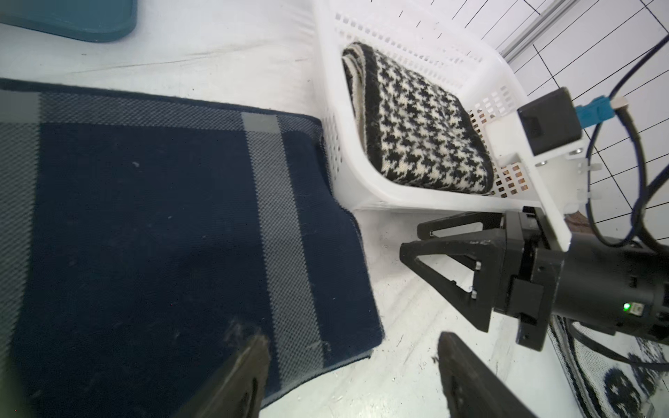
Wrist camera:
The difference in camera distance, point (425, 402) minus the cloth @ (144, 217), is 79 millimeters.
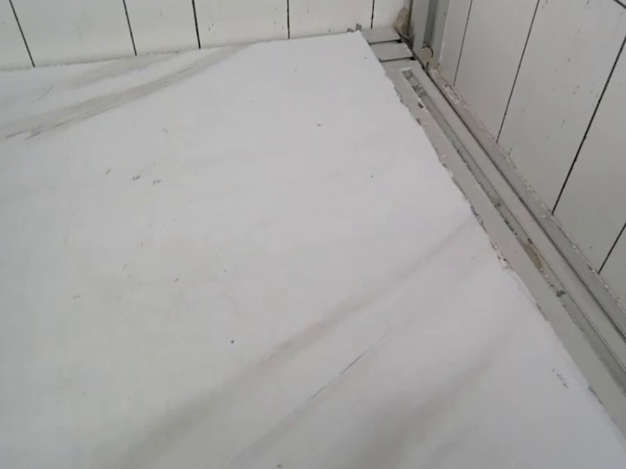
The difference in camera distance, point (525, 110) minus the bare table @ (178, 290), is 115 millimeters.
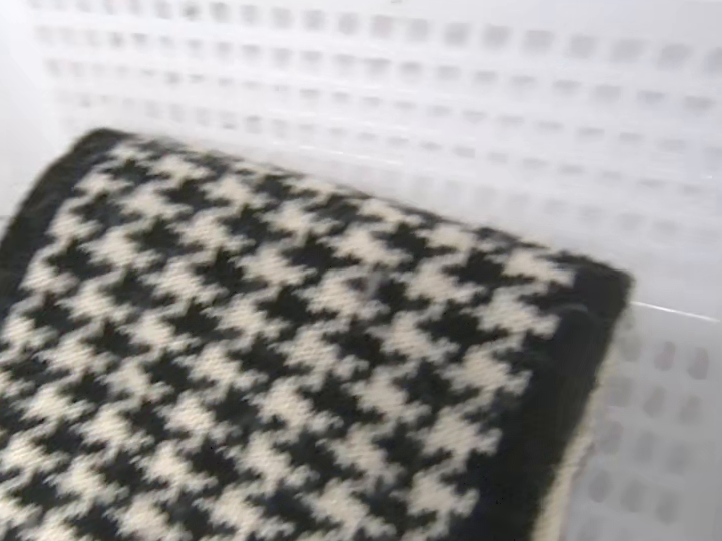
The difference in camera distance, point (148, 118) minus the scarf @ (237, 433), is 64 millimeters.
